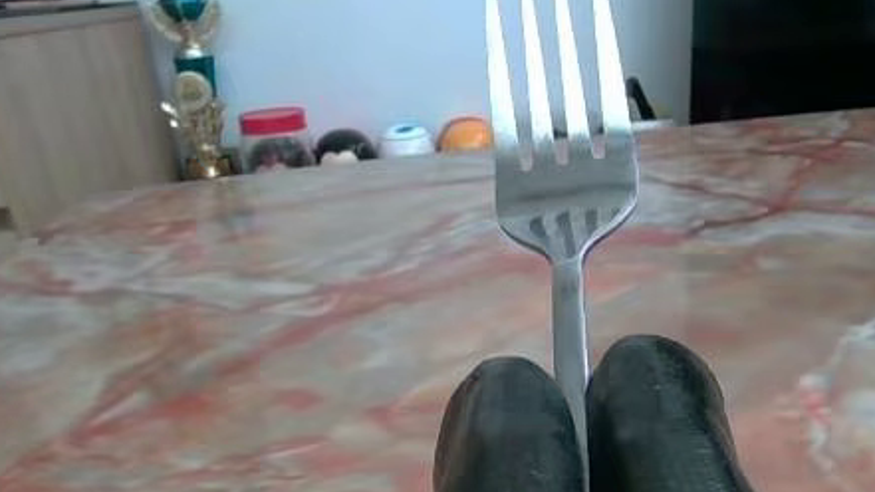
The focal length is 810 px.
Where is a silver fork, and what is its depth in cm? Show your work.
Location: (568, 191)
Opposite edges: (499, 216), (631, 208)
Size in pixels = √((631 − 499)² + (216 − 208)²) = 132 px
True size ≈ 2.2 cm
Distance = focal length × true size ÷ size in pixels = 810 × 2.2 ÷ 132 = 13.5 cm
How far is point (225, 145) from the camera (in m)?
1.312
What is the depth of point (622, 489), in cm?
7.4
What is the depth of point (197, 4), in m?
1.243
